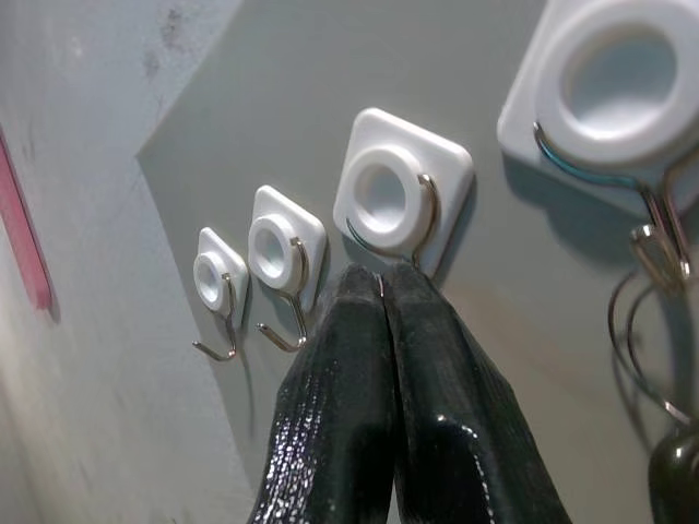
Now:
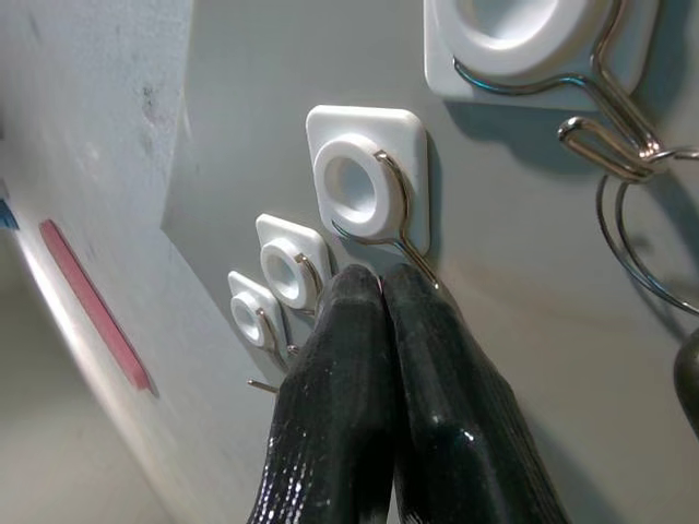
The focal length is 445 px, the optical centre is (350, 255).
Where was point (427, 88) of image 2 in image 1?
[494, 137]
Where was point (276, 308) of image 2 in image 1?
[245, 278]
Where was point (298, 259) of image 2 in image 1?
[293, 242]
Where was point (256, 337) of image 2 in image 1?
[212, 300]
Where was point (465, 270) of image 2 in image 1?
[463, 307]
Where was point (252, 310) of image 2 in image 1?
[219, 273]
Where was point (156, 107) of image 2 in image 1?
[179, 35]
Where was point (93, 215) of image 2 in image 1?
[50, 114]
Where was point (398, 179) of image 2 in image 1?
[432, 206]
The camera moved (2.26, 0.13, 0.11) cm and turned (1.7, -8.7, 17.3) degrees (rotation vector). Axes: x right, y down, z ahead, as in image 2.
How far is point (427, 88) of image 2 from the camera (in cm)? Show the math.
Match in image 1: (494, 137)
Lens distortion: small
With the camera's turn undone = (494, 137) rotated by (-1.7, 8.7, -17.3) degrees = (527, 95)
Disparity in x = 527 - 427 = 100 px
Pixels from centre = 527 - 350 = 177 px
Depth = (focal length * move right - pixels from centre * move ahead) / disparity = (445 * 2.26 - 177 * 0.11) / 100 = (1005.7 - 19.47) / 100 = 986.23 / 100 = 9.9 cm
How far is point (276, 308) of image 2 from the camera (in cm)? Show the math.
Match in image 1: (245, 278)
Lens distortion: small
With the camera's turn undone = (245, 278) rotated by (-1.7, 8.7, -17.3) degrees = (326, 310)
Disparity in x = 326 - 276 = 50 px
Pixels from centre = 326 - 350 = -24 px
Depth = (focal length * move right - pixels from centre * move ahead) / disparity = (445 * 2.26 - (-24) * 0.11) / 50 = (1005.7 - (-2.64)) / 50 = 1008.34 / 50 = 20.2 cm
